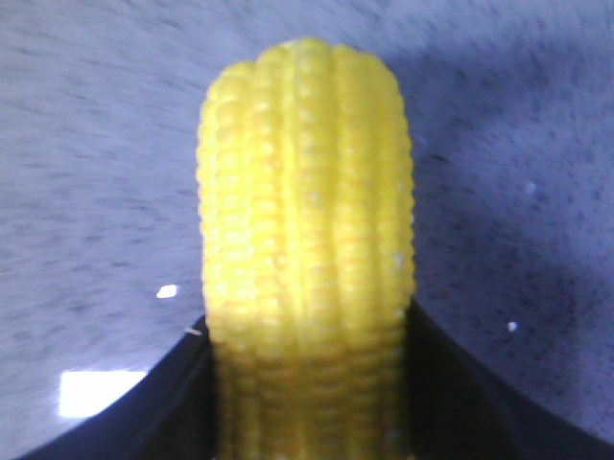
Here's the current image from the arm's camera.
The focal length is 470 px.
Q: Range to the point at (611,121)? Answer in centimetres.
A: 17.4 centimetres
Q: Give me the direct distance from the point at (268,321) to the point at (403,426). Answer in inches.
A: 1.5 inches
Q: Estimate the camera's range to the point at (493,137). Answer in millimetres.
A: 176 millimetres
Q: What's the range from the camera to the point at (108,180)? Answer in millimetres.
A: 184 millimetres
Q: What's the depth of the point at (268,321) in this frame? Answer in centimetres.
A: 9.3 centimetres
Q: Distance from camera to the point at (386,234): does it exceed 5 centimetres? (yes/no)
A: yes
